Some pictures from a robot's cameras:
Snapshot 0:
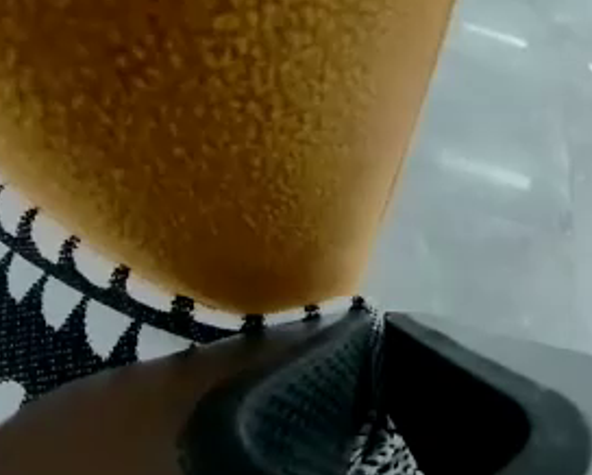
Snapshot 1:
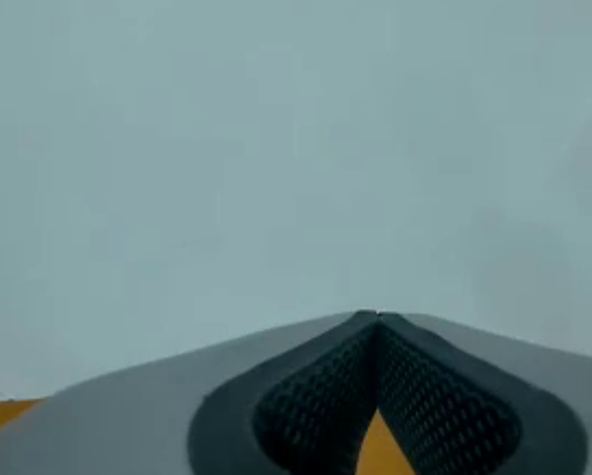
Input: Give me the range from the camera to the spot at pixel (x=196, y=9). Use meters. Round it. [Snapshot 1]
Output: 0.61 m.
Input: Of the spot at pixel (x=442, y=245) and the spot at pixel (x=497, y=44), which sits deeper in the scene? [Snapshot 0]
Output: The spot at pixel (x=497, y=44).
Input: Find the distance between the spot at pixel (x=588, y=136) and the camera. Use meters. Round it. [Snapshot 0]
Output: 0.49 m.
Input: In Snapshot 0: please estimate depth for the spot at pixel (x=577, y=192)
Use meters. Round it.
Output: 0.46 m.
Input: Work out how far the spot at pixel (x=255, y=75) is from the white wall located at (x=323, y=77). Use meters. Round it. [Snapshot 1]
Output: 0.14 m.
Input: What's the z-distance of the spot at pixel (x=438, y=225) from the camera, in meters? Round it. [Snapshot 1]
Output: 0.65 m.
